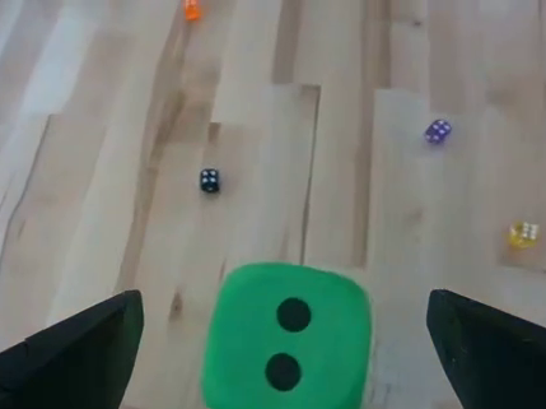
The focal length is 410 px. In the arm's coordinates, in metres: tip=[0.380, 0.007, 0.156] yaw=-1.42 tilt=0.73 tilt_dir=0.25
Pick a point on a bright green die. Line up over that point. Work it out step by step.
Bright green die: at (285, 368)
Where the gripper would land: (290, 345)
Error right in the picture ~ -0.002 m
Error up in the picture ~ -0.010 m
Picture right, in the arm's axes = (cos(yaw), sin(yaw)) = (cos(-1.42), sin(-1.42)) = (0.150, -0.989)
Picture up, in the arm's axes = (-sin(yaw), cos(yaw)) = (0.989, 0.150)
Move = error right * picture right + error up * picture up = -0.002 * (0.150, -0.989) + (-0.010) * (0.989, 0.150) = (-0.010, 0.000) m
Target = tip + move = (0.380, 0.007) + (-0.010, 0.000) = (0.370, 0.007) m
Distance to move = sqrt((-0.010)**2 + 0.000**2) = 0.010 m
Lined up before the move (within 0.02 m)? 0.010 < 0.02, so yes
